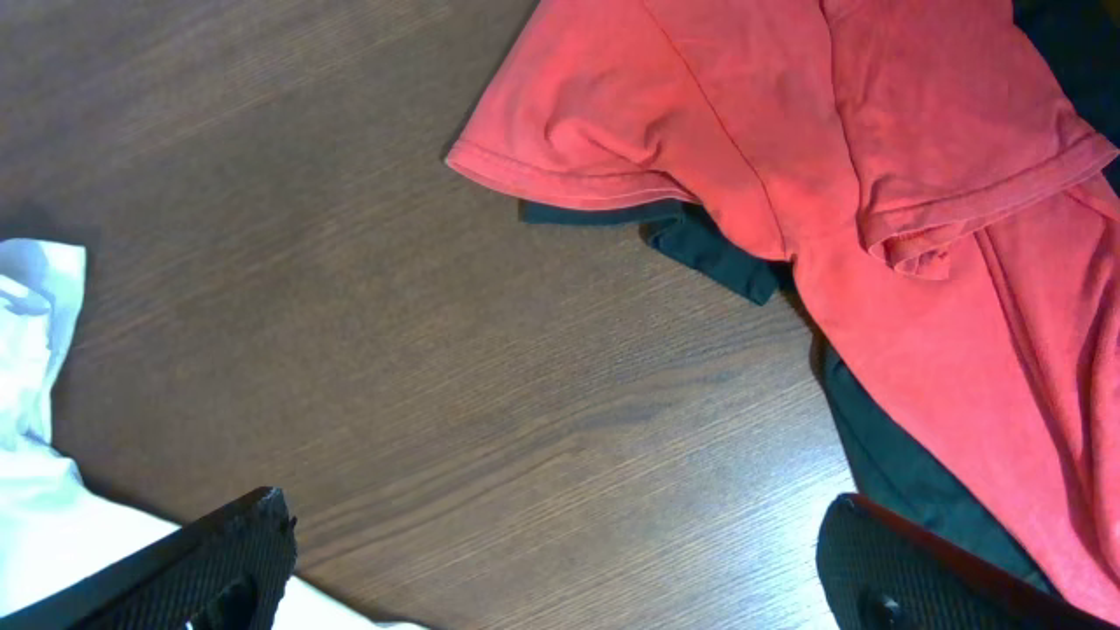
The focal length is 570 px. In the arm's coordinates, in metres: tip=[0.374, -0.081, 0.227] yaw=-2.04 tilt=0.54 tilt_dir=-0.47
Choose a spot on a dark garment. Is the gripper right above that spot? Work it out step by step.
Dark garment: at (903, 480)
Going straight down, the gripper lands at: (555, 421)
Gap right in the image ≈ 0.200 m
Gap up in the image ≈ -0.031 m
Image right, in the arm's axes = (cos(yaw), sin(yaw)) = (cos(-2.04), sin(-2.04)) = (-0.452, -0.892)
Image up, in the arm's axes = (-sin(yaw), cos(yaw)) = (0.892, -0.452)
Move = gap right × image right + gap up × image up = 0.200 × (-0.452, -0.892) + (-0.031) × (0.892, -0.452) = (-0.118, -0.164) m
New position = tip + move = (0.374, -0.081) + (-0.118, -0.164) = (0.256, -0.245) m
Length of the move = √((-0.118)² + (-0.164)²) = 0.202 m
Lined up (within 0.02 m)? 0.202 ≥ 0.02, so no
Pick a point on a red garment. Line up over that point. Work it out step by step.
Red garment: at (884, 151)
Going straight down, the gripper lands at: (555, 421)
Gap right in the image ≈ 0.188 m
Gap up in the image ≈ 0.157 m
Image right, in the arm's axes = (cos(yaw), sin(yaw)) = (cos(-2.04), sin(-2.04)) = (-0.452, -0.892)
Image up, in the arm's axes = (-sin(yaw), cos(yaw)) = (0.892, -0.452)
Move = gap right × image right + gap up × image up = 0.188 × (-0.452, -0.892) + 0.157 × (0.892, -0.452) = (0.055, -0.239) m
New position = tip + move = (0.374, -0.081) + (0.055, -0.239) = (0.429, -0.320) m
Length of the move = √(0.055² + (-0.239)²) = 0.245 m
Lined up to begin with (within 0.02 m)? 0.245 ≥ 0.02, so no
